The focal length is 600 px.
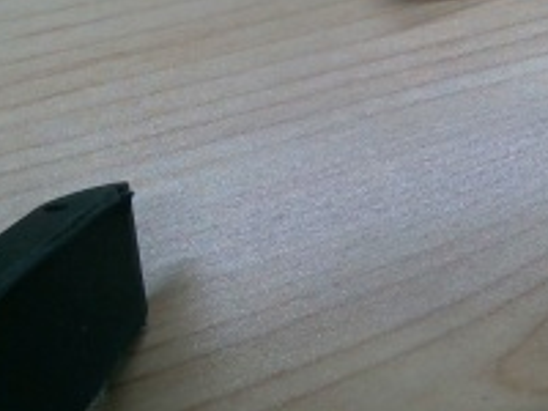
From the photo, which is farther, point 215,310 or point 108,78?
point 108,78

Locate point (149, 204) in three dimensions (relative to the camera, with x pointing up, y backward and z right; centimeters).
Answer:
(0.0, -11.1, -2.2)

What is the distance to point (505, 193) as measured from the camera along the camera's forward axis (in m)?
0.101

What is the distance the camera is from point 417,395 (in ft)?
0.299

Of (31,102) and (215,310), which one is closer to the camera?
(215,310)

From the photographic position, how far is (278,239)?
10.5 cm

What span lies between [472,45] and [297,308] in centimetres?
6.3

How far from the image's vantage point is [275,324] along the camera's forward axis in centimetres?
9.9

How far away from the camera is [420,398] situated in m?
0.091

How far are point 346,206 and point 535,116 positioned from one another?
40 mm

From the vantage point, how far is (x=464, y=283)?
0.097 metres

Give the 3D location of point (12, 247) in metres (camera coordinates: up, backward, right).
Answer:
(-0.005, -0.074, -0.029)

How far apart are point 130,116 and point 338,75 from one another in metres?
0.041

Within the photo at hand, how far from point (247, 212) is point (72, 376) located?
0.135ft

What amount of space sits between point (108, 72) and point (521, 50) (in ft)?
0.272

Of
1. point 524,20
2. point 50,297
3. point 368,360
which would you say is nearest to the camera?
point 50,297

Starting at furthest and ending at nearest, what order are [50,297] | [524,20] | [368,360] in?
[524,20], [368,360], [50,297]

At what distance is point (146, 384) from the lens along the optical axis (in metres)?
0.099

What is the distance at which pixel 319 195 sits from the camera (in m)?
0.107

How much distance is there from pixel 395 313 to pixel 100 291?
0.045 meters

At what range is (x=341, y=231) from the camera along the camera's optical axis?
0.340ft

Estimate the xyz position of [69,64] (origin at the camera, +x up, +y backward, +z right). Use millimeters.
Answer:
(29, -126, -40)

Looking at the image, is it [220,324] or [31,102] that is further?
[31,102]
